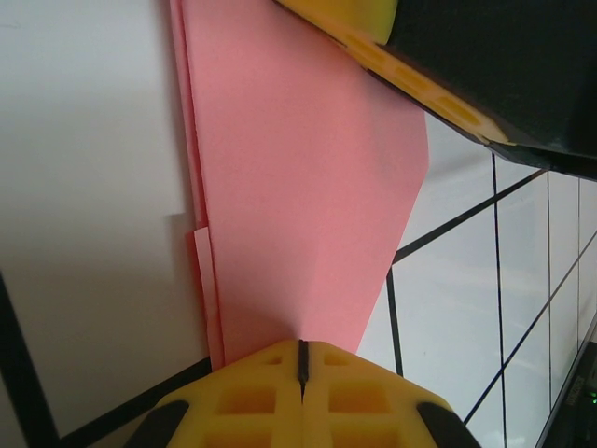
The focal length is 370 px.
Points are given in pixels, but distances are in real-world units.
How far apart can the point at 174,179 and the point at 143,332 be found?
30mm

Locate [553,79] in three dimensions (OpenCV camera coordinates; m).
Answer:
(0.039, -0.022, 0.056)

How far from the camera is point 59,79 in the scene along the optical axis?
59 mm

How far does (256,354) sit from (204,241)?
0.092ft

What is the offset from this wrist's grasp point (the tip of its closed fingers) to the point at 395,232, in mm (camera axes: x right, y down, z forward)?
(33, -32, 33)

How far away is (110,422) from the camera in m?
0.07

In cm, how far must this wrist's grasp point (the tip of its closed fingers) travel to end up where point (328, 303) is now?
1.9

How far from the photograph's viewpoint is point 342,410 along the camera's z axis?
0.237 feet

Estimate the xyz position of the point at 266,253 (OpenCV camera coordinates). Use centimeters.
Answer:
(-0.7, 0.7, 8.9)

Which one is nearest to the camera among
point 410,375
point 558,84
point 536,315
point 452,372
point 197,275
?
point 558,84

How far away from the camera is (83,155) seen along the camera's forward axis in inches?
2.45

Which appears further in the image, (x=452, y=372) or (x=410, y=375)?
(x=452, y=372)

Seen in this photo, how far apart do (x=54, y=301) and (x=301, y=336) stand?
0.06 meters

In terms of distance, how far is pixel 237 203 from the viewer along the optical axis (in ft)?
0.27

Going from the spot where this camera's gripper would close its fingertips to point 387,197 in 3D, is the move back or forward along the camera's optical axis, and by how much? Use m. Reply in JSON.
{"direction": "forward", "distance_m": 0.029}

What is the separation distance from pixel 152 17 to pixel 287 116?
36 millimetres

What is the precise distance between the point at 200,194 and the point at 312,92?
0.04 meters

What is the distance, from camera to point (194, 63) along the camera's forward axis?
0.07 meters

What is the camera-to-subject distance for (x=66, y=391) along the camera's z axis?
0.06 m

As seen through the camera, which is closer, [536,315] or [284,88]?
[284,88]

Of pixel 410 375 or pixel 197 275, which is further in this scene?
pixel 410 375

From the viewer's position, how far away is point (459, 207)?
0.529 ft

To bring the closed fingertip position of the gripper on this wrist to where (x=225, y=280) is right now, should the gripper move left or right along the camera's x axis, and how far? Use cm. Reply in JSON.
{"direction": "left", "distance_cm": 1.7}

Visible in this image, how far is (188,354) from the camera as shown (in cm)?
7.7

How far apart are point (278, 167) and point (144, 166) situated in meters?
0.03

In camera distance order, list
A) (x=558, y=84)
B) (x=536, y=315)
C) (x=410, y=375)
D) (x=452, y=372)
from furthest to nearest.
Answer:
1. (x=536, y=315)
2. (x=452, y=372)
3. (x=410, y=375)
4. (x=558, y=84)

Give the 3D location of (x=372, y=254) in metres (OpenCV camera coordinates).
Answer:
(0.024, 0.009, 0.119)
